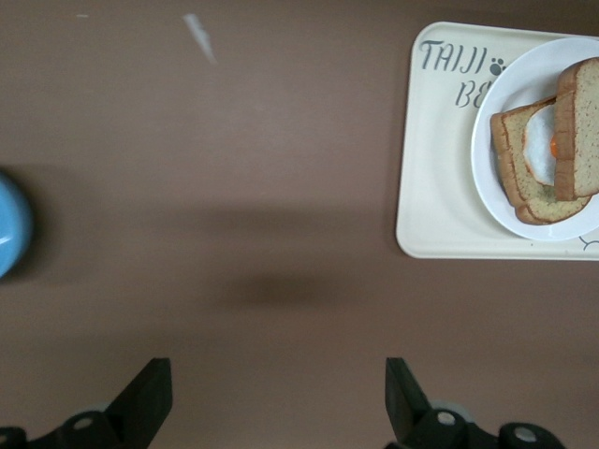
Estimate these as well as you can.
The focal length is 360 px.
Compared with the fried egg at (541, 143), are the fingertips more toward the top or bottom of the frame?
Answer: bottom
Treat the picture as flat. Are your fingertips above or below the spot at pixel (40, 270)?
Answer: below
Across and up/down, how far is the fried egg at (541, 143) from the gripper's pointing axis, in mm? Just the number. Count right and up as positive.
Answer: [273, 135]
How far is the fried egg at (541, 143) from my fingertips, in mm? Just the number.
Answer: 390
